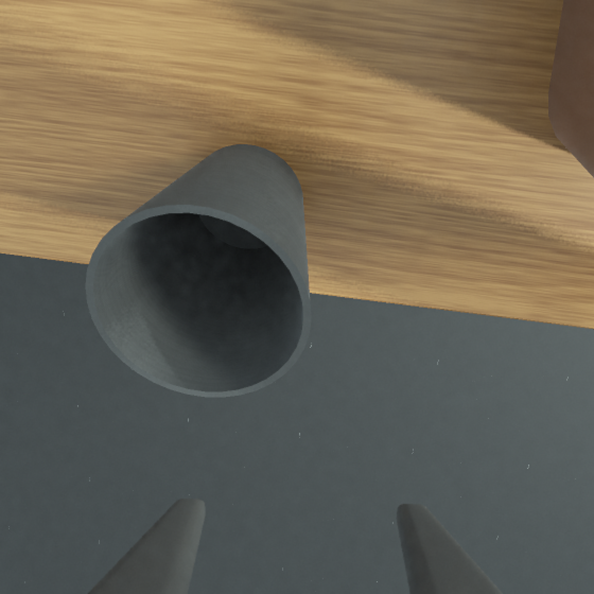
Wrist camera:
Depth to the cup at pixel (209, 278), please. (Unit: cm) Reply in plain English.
Seen from the camera, the cup at pixel (209, 278) lies at a depth of 29.8 cm.
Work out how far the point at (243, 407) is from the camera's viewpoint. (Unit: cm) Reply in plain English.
The point at (243, 407) is at a depth of 126.6 cm.
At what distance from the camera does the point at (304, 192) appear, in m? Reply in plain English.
The range from the camera to the point at (304, 192) is 0.308 m.
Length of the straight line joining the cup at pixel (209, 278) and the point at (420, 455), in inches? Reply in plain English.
The distance from the cup at pixel (209, 278) to the point at (420, 455) is 43.3 in.
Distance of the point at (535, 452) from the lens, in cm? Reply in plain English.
Looking through the camera, the point at (535, 452) is about 124.9 cm away.
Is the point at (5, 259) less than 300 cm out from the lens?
Yes
